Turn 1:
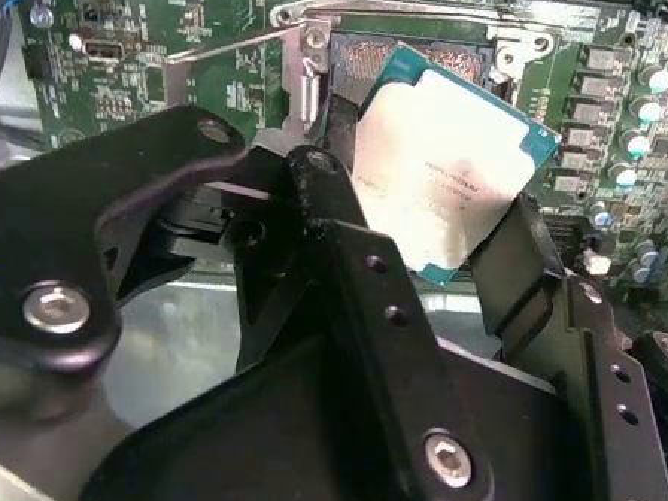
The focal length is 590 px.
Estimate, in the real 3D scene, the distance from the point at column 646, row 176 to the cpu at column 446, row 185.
around 0.141 m
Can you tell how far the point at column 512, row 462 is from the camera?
around 0.076 m
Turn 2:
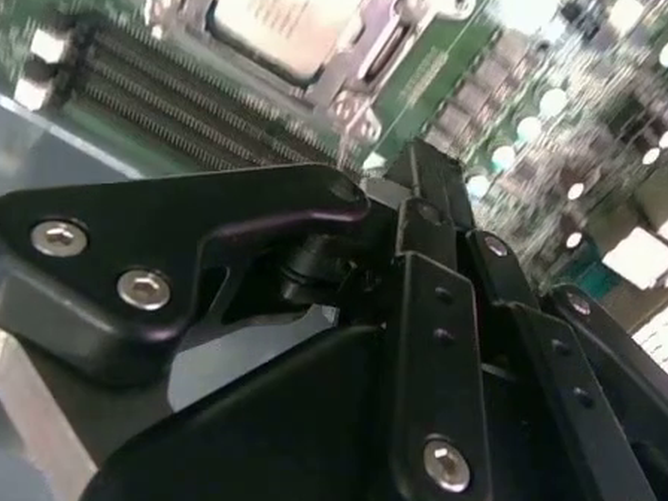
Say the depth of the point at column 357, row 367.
around 0.082 m
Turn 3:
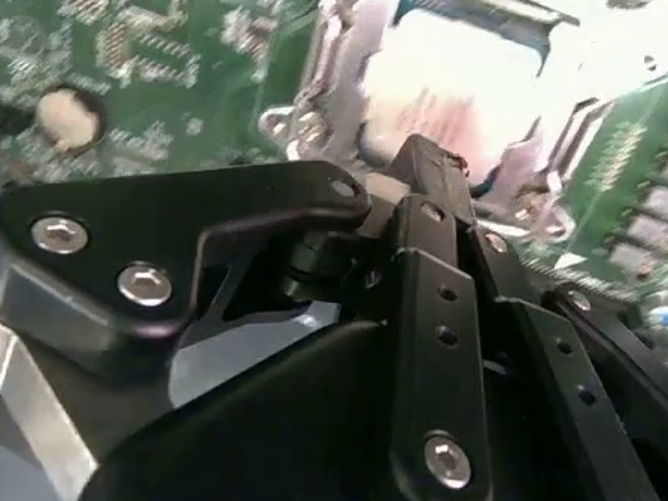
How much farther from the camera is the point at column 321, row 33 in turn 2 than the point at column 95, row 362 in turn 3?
0.124 m
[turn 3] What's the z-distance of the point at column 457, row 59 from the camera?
around 0.155 m
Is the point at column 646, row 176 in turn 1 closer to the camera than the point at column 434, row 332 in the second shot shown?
no
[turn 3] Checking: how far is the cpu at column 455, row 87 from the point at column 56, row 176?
around 0.150 m
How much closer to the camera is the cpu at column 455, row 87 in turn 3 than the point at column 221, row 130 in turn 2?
0.069 m
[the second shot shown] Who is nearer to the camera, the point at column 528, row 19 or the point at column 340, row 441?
the point at column 340, row 441
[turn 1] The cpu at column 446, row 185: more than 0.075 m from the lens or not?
yes
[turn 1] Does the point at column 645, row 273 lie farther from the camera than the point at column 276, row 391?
yes
